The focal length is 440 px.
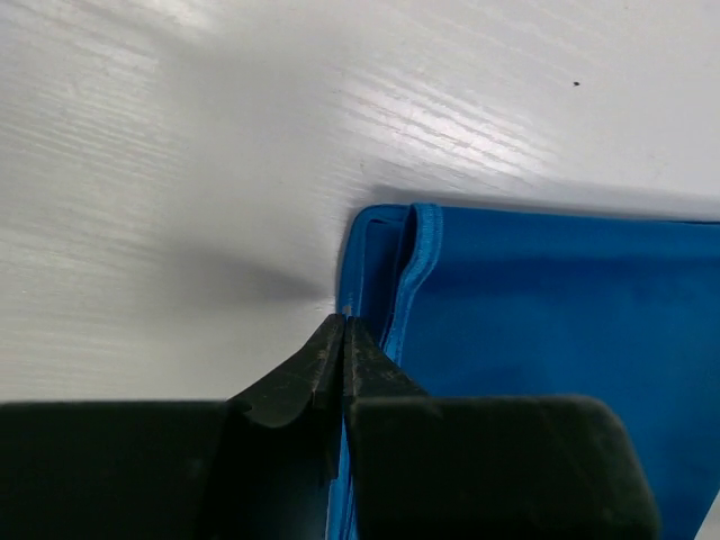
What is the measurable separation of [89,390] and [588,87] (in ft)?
0.68

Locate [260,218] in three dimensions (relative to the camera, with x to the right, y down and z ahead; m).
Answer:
(-0.034, -0.019, 0.145)

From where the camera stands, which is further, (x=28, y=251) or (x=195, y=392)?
(x=195, y=392)

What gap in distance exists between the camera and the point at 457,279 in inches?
6.65

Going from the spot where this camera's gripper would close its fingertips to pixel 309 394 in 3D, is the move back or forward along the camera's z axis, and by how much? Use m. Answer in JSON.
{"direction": "back", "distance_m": 0.068}

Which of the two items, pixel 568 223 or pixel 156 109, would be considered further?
pixel 568 223

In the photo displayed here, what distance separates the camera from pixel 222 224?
14.2cm

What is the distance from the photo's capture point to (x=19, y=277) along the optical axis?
0.435 ft

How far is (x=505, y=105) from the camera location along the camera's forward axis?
151 millimetres

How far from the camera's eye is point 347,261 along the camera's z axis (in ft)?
0.51

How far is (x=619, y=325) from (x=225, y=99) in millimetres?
197

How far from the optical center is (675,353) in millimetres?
228

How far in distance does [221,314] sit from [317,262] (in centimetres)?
3.8

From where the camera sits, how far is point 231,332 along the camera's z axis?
158 mm

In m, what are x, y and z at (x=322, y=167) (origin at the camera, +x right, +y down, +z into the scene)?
(-0.013, -0.036, 0.143)

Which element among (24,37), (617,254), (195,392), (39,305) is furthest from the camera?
(617,254)

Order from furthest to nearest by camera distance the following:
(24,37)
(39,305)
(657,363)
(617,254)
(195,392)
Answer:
(657,363) > (617,254) > (195,392) > (39,305) > (24,37)

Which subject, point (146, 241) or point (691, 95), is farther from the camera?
point (691, 95)

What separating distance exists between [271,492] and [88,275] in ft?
0.39

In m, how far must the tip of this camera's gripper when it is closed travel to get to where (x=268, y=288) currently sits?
0.03

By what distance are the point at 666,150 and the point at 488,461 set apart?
19.5 centimetres

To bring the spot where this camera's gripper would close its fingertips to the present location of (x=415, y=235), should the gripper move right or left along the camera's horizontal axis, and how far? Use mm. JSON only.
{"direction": "right", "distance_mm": 23}

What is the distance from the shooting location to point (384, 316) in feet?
0.54

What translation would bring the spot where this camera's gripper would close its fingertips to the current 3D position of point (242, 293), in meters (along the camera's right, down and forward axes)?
(-0.036, -0.010, 0.004)

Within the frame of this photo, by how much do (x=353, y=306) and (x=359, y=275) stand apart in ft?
0.04

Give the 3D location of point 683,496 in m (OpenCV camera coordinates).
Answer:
(0.200, 0.138, 0.273)

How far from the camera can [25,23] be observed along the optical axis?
11.0cm
